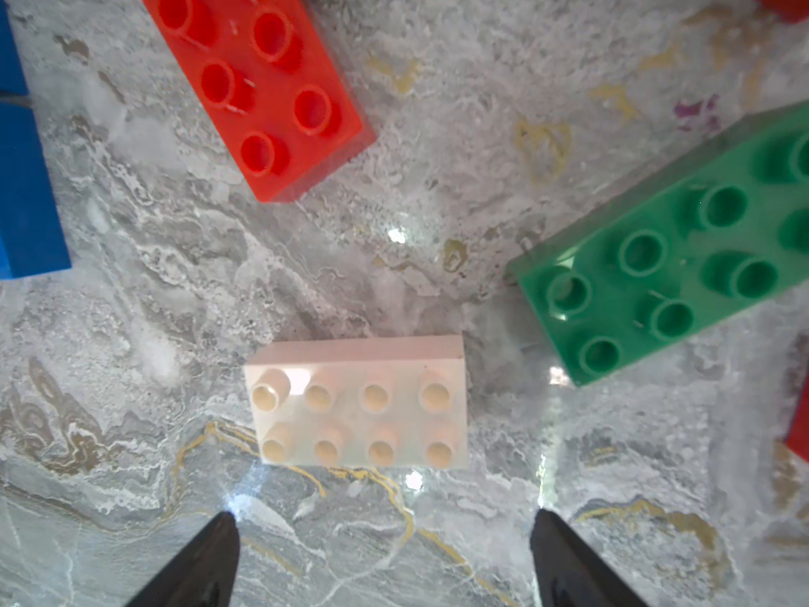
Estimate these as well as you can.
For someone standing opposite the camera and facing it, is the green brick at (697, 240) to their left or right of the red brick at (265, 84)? Left
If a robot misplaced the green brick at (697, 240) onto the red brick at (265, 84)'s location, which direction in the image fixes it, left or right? Right
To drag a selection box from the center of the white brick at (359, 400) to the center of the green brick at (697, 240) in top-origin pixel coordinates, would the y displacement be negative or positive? Negative
